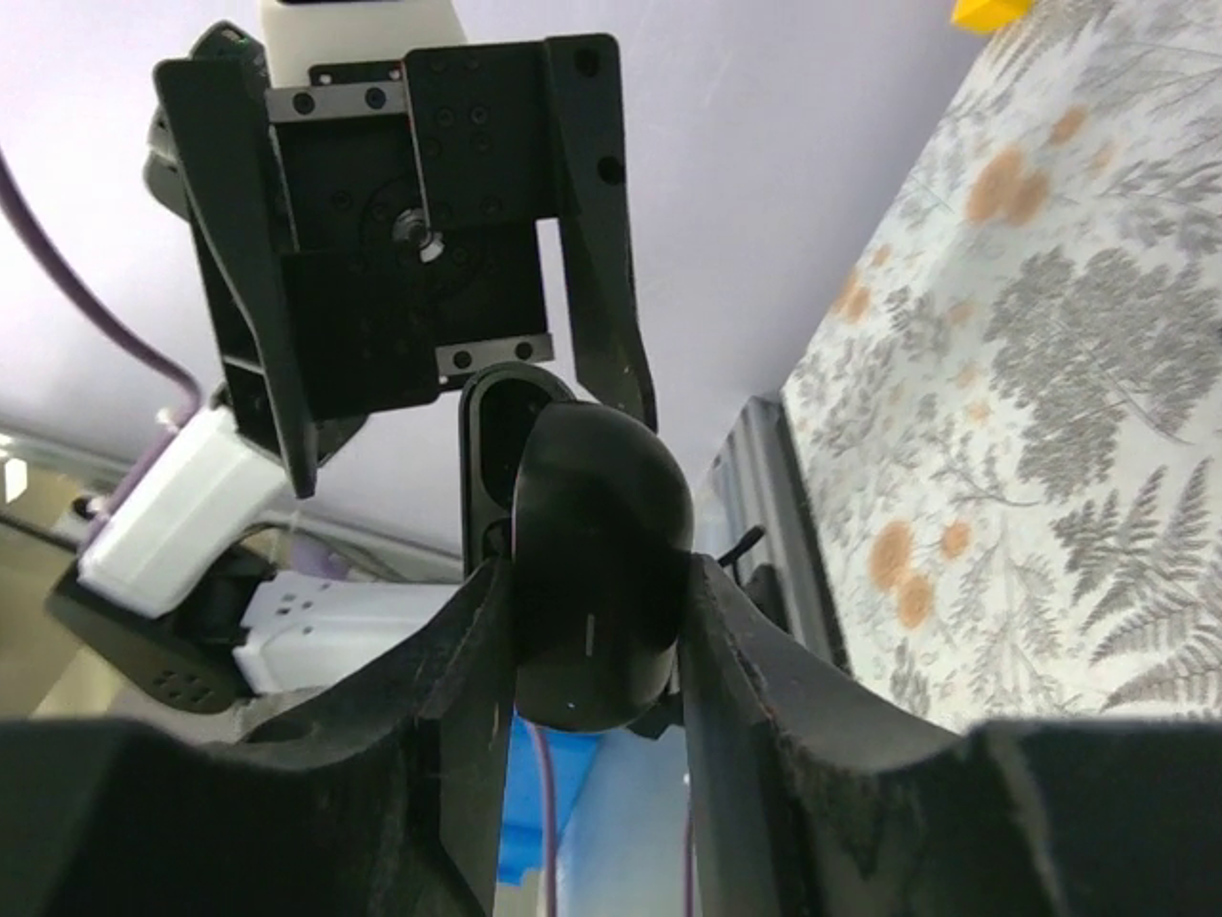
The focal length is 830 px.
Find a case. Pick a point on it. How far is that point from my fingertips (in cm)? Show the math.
Where the fingertips would meet: pixel (599, 569), depth ≈ 14.9 cm
Case: pixel (598, 507), depth ≈ 12.4 cm
Ahead = object depth − fingertip depth = 12.4 − 14.9 = -2.5 cm
Right of the fingertips ≈ 0.0 cm
Down from the fingertips ≈ -1.2 cm
Straight-line distance = √(ahead² + right² + down²) = √((-2.5)² + 0.0² + (-1.2)²) = 2.8 cm
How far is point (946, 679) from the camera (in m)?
0.380
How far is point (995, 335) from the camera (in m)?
0.425
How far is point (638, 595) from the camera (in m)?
0.130
